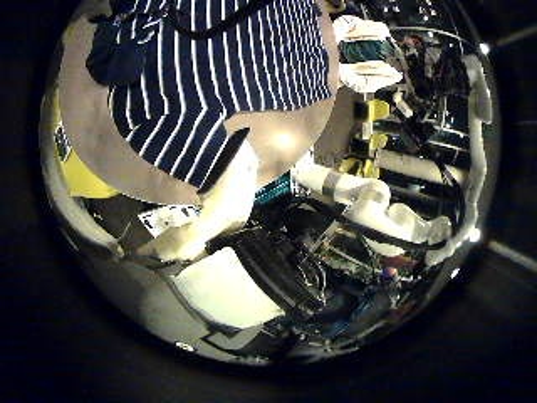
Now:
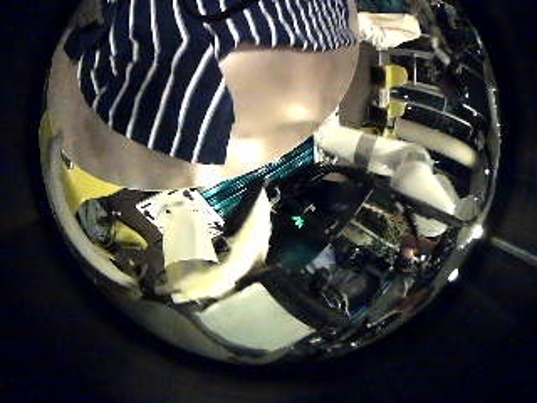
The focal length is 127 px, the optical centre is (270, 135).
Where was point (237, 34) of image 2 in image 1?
[238, 106]
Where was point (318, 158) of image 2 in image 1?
[293, 190]
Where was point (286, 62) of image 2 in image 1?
[270, 120]
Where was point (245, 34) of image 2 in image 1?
[245, 104]
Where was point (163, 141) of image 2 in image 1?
[182, 171]
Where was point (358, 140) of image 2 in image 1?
[326, 176]
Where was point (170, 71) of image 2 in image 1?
[194, 127]
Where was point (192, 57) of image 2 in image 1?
[209, 121]
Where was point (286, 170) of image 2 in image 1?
[265, 198]
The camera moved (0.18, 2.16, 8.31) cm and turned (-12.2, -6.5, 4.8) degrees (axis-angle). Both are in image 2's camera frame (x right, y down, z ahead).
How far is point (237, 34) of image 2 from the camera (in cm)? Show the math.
Same point in image 1: (238, 106)
Lens distortion: too large to triangulate
Estimated depth ≈ 11.7 cm
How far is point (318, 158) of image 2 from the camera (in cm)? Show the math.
Same point in image 1: (293, 190)
Lens distortion: small
Without the rotation = (293, 190) rotated by (12.2, 6.5, -4.8) degrees = (310, 159)
Disparity in x = 310 - 318 = -8 px, too small to triangulate
Estimated depth ≈ 40.3 cm
